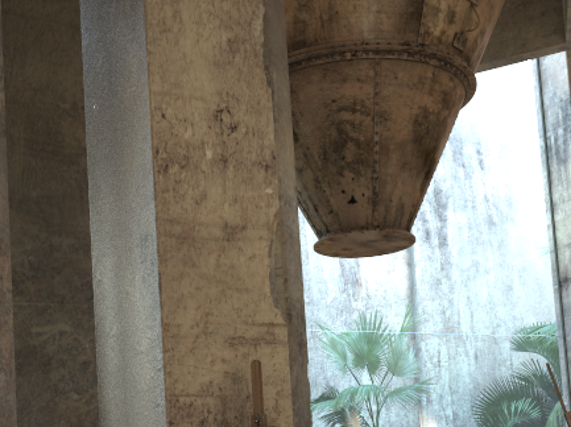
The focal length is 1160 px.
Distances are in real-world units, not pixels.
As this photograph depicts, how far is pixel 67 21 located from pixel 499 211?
164ft

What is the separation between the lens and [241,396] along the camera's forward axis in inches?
208

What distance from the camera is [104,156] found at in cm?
619

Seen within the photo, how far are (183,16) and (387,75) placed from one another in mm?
3398

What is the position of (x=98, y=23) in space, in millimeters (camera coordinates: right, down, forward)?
(-986, -985, 6397)

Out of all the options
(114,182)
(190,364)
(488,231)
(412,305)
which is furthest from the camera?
(488,231)

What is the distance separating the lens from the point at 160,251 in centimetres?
533

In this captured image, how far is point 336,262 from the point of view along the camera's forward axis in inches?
2127

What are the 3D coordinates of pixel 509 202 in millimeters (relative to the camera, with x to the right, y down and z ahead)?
(11123, -515, 58194)

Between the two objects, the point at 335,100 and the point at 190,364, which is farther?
the point at 335,100

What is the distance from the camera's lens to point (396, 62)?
29.2ft

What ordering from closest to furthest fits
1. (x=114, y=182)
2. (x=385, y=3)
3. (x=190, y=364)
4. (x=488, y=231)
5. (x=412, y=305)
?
(x=190, y=364)
(x=114, y=182)
(x=385, y=3)
(x=412, y=305)
(x=488, y=231)

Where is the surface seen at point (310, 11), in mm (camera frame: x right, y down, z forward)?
(187, -1452, 8849)

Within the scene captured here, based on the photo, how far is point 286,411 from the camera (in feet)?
17.6

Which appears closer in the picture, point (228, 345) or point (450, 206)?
point (228, 345)

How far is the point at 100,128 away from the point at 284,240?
1.50m

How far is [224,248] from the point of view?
216 inches

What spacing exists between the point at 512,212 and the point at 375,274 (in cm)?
815

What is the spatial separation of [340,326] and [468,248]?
7.99m

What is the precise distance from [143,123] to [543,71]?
9413mm

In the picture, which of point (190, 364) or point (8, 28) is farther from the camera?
point (8, 28)

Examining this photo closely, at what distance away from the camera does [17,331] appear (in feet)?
27.9

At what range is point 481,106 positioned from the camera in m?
59.3
